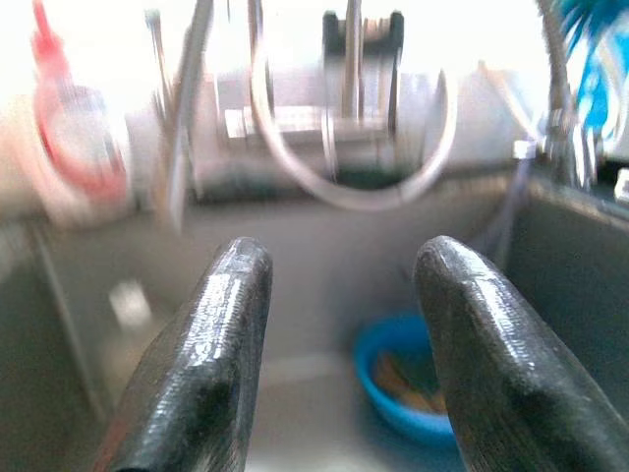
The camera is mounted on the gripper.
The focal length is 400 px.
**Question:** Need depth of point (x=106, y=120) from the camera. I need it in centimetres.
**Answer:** 36.1 centimetres

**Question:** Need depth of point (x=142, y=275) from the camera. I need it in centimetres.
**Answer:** 39.0 centimetres

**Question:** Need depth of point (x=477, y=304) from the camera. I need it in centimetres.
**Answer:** 7.0 centimetres

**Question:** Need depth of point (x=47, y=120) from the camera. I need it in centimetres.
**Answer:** 33.1 centimetres

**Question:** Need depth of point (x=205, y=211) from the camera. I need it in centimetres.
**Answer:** 38.5 centimetres

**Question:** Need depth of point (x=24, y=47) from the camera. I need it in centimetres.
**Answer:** 32.8 centimetres

